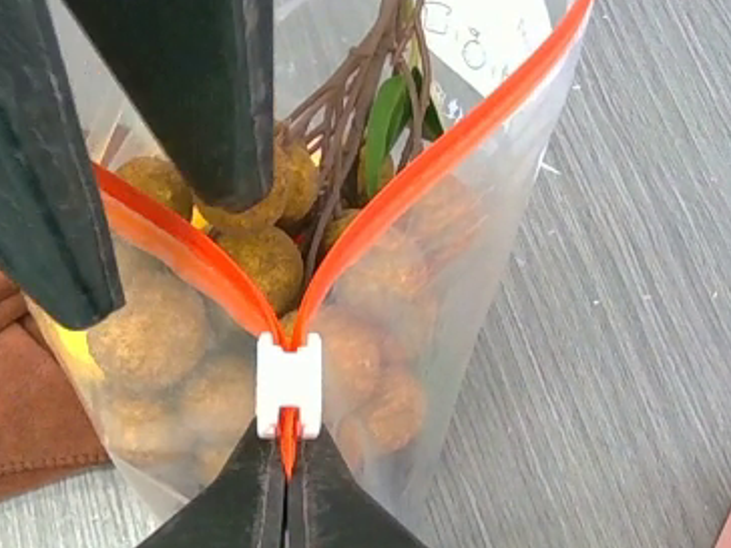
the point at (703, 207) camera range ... 0.438 meters
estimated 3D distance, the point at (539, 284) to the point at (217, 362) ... 0.272 meters
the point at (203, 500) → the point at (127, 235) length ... 0.059 meters
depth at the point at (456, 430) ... 0.369 meters
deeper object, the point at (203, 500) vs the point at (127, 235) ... the point at (127, 235)
